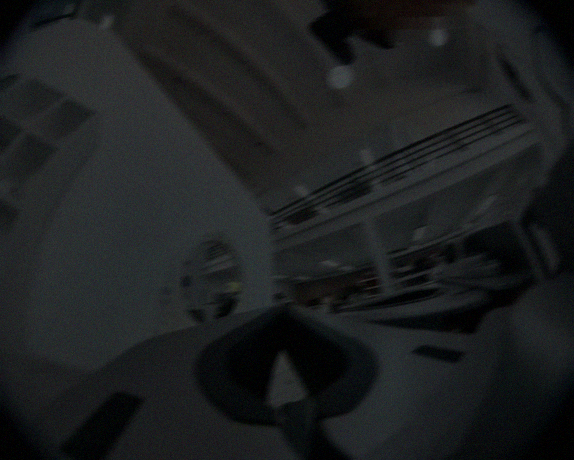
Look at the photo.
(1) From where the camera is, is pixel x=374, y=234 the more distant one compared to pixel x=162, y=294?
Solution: Yep.
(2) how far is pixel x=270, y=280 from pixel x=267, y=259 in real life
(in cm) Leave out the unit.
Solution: 21
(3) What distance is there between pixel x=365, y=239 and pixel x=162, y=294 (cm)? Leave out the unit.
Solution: 476
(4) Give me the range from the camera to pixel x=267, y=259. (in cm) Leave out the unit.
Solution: 145
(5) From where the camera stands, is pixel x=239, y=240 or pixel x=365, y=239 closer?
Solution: pixel x=239, y=240
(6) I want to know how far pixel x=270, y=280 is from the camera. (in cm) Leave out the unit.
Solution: 137
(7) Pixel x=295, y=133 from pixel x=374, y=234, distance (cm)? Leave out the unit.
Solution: 419
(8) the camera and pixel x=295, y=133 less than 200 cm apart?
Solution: Nope.
